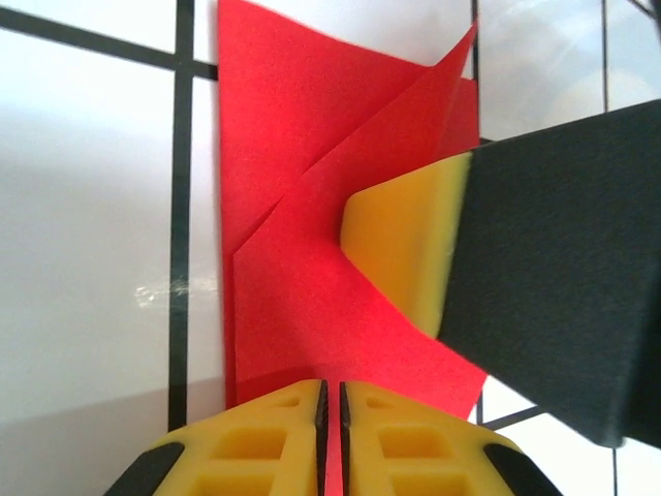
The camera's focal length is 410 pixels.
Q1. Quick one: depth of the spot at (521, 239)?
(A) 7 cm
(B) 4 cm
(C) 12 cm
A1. (A)

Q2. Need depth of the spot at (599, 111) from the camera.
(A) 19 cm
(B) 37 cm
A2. (A)

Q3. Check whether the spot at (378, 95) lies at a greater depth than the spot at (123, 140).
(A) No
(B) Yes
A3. (B)

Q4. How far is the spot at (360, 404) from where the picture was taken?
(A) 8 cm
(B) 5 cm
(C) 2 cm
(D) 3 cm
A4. (A)

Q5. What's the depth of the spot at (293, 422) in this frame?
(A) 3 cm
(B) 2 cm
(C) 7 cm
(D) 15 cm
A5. (C)

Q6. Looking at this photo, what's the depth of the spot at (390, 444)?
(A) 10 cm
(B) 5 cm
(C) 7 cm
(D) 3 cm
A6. (C)

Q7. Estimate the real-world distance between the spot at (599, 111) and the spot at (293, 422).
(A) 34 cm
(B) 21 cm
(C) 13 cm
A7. (B)

